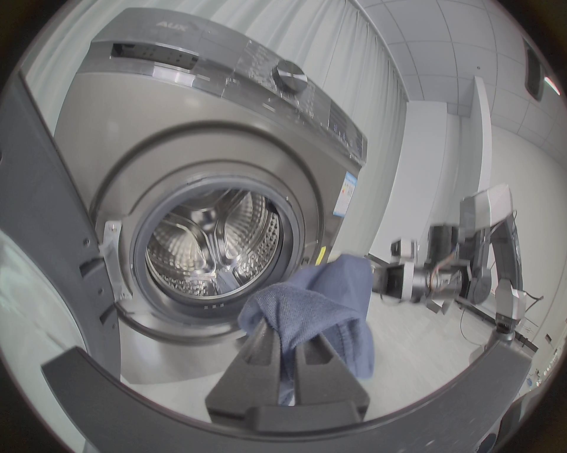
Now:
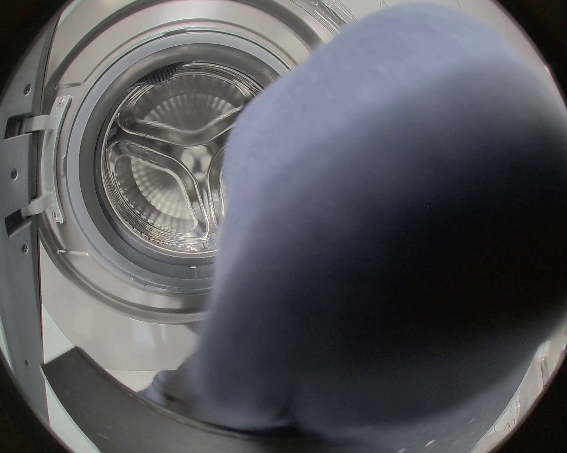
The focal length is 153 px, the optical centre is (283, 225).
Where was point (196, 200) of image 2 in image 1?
[205, 246]
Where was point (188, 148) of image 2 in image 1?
[197, 210]
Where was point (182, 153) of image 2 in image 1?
[191, 213]
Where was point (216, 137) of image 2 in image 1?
[219, 197]
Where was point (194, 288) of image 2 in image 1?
[220, 323]
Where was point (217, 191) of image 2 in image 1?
[222, 238]
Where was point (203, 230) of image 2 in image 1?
[211, 268]
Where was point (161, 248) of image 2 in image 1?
[192, 296]
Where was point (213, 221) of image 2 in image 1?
[219, 260]
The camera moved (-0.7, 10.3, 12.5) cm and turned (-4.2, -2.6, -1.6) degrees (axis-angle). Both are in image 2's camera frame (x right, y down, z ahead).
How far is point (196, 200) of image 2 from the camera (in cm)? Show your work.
In image 1: (205, 246)
Lens distortion: too large to triangulate
Depth ≈ 40.6 cm
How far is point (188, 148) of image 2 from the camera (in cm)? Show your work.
In image 1: (197, 210)
Lens distortion: too large to triangulate
Depth ≈ 33.2 cm
